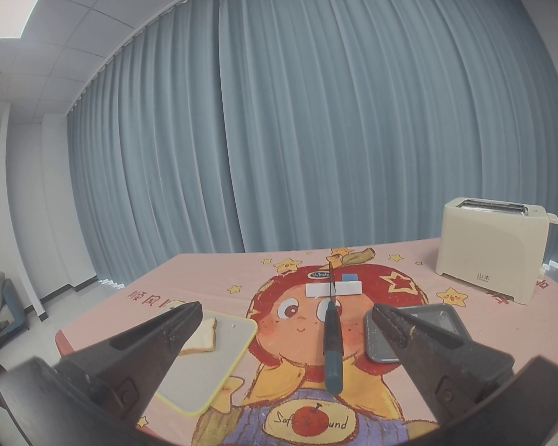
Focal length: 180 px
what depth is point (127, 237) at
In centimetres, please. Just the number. 166.3
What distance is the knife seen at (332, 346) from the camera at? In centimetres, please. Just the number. 18.6
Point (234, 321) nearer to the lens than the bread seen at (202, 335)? Nope
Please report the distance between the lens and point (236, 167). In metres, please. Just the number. 1.093
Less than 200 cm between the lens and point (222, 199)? Yep
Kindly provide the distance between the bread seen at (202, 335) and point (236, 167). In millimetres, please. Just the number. 986
